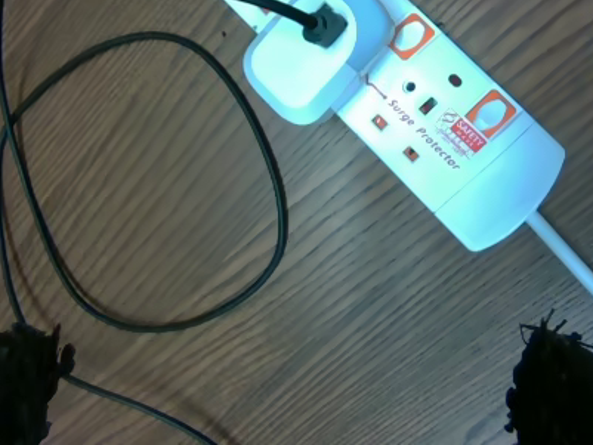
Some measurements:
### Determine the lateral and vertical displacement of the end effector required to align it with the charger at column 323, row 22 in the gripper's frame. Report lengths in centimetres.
It's 1.3 cm right and 4.6 cm up.

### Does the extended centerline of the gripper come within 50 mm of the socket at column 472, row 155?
no

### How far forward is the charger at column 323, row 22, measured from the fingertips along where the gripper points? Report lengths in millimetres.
Estimated 137 mm.

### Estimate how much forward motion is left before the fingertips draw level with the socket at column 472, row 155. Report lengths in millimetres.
Approximately 144 mm.

